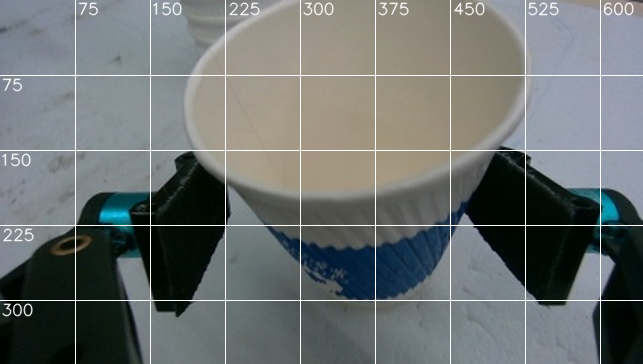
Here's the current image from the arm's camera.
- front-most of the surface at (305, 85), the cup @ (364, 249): The cup @ (364, 249)
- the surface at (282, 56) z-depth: 95 mm
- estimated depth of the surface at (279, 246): 152 mm
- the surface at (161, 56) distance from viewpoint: 270 mm
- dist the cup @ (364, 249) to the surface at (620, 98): 221 mm
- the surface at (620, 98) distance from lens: 195 mm
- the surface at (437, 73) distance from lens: 92 mm
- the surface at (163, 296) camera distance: 76 mm
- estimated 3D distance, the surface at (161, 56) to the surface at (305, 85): 222 mm
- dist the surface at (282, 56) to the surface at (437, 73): 44 mm
